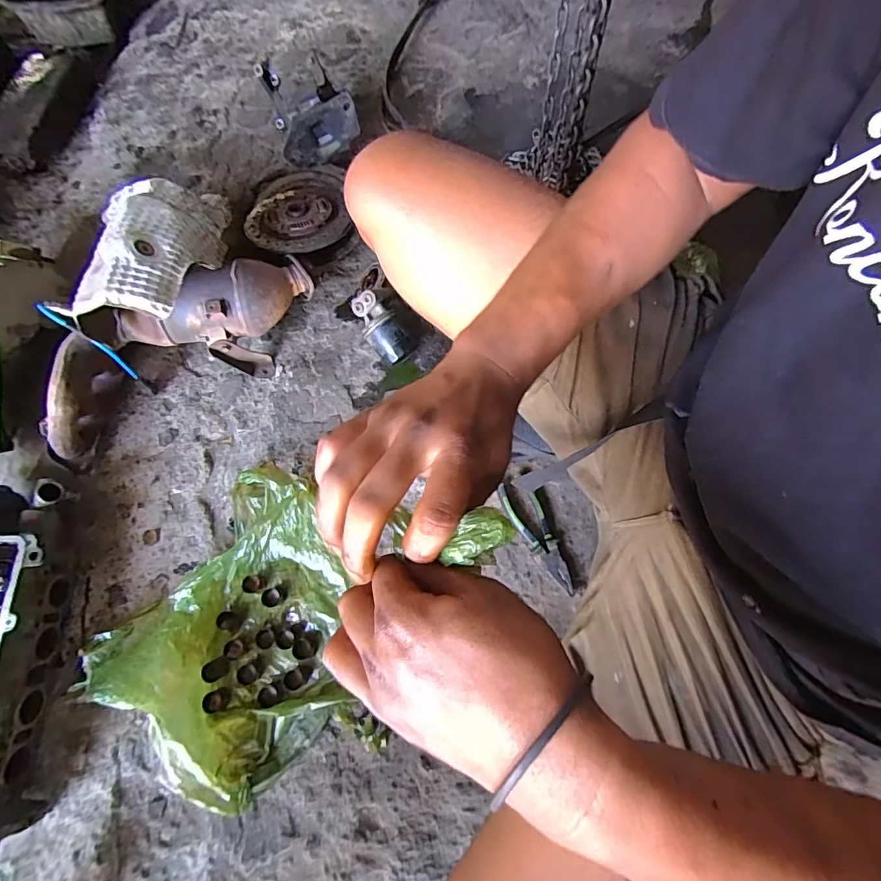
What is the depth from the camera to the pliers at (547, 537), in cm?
69.8
